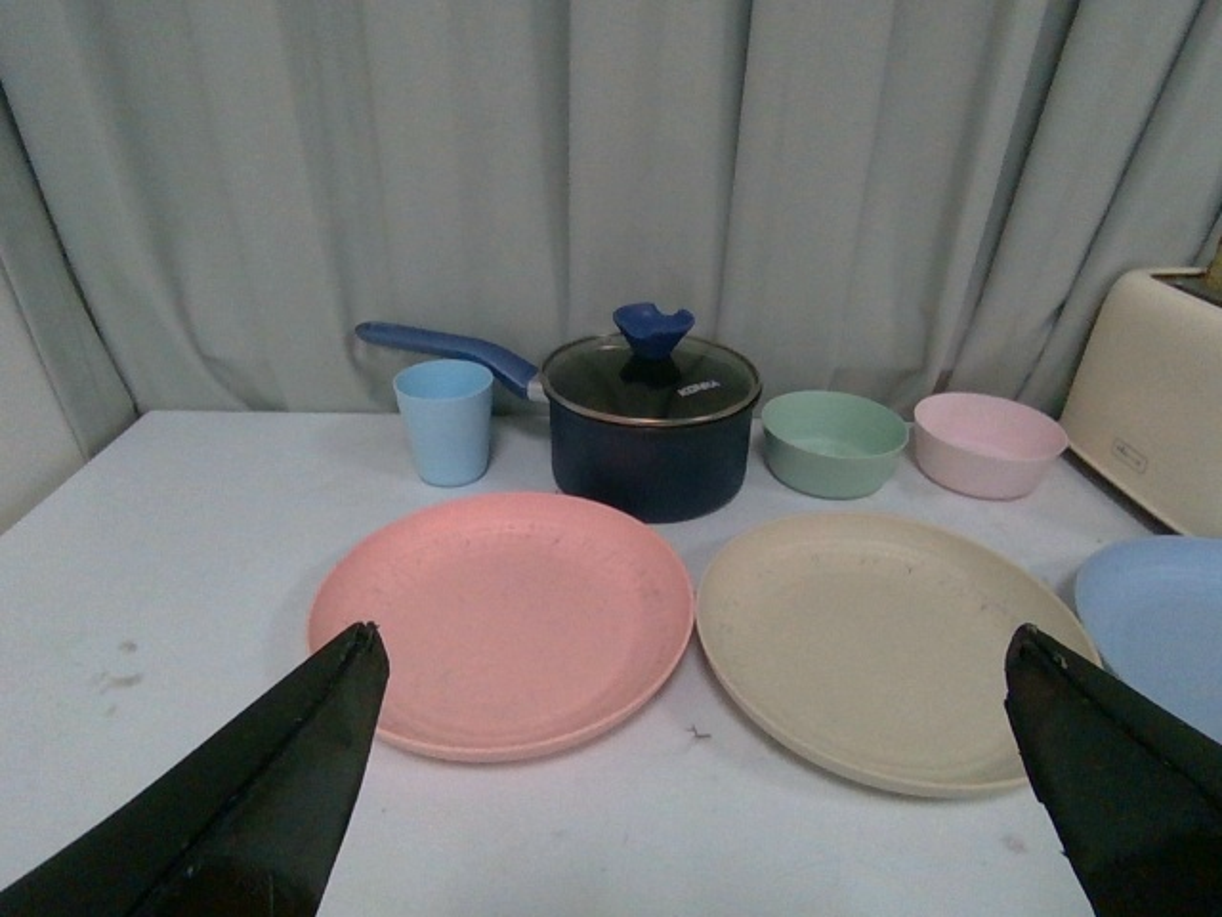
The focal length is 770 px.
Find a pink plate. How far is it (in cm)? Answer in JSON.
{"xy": [531, 616], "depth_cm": 48.5}
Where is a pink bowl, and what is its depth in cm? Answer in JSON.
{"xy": [995, 428], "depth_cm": 68.0}
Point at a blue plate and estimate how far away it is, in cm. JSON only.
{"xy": [1148, 593], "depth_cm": 50.8}
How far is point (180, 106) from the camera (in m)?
0.551
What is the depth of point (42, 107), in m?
0.543
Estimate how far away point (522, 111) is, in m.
0.552
